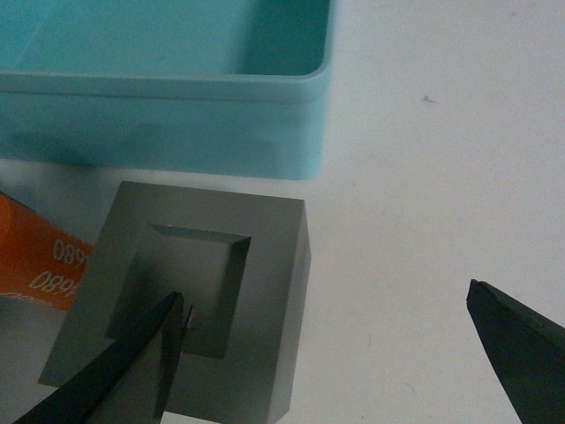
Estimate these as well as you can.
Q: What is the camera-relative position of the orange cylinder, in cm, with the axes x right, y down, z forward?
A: (-13.1, 2.4, 19.1)
